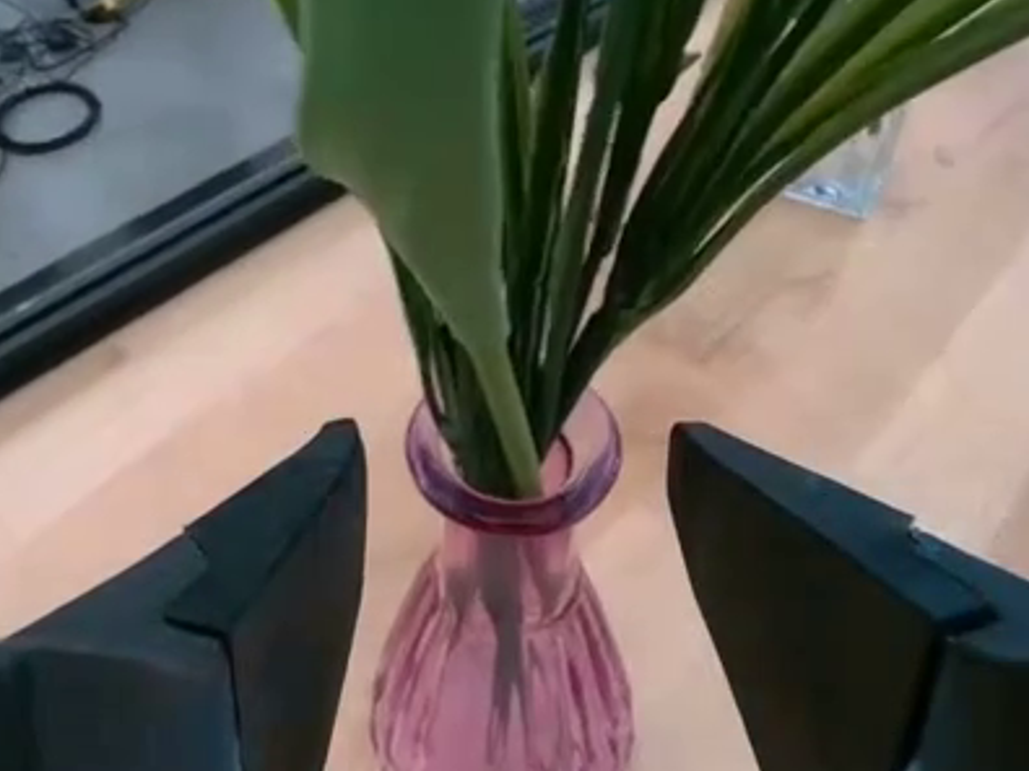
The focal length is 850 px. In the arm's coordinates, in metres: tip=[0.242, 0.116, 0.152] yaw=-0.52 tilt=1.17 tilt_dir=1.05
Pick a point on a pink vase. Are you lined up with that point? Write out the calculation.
Pink vase: at (495, 629)
Going straight down, the gripper lands at: (515, 473)
Error right in the picture: about 0.000 m
Error up in the picture: about 0.014 m, after correcting for the viewing angle (in raw pixels, the point is below the landing spot)
Picture right, in the arm's axes = (cos(yaw), sin(yaw)) = (cos(-0.52), sin(-0.52)) = (0.868, -0.497)
Picture up, in the arm's axes = (-sin(yaw), cos(yaw)) = (0.497, 0.868)
Move = error right * picture right + error up * picture up = 0.000 * (0.868, -0.497) + 0.014 * (0.497, 0.868) = (0.007, 0.012) m
Target = tip + move = (0.242, 0.116) + (0.007, 0.012) = (0.249, 0.128) m
Distance to move = sqrt(0.007^2 + 0.012^2) = 0.014 m
Lined up (within 0.02 m)? 0.014 < 0.02, so yes
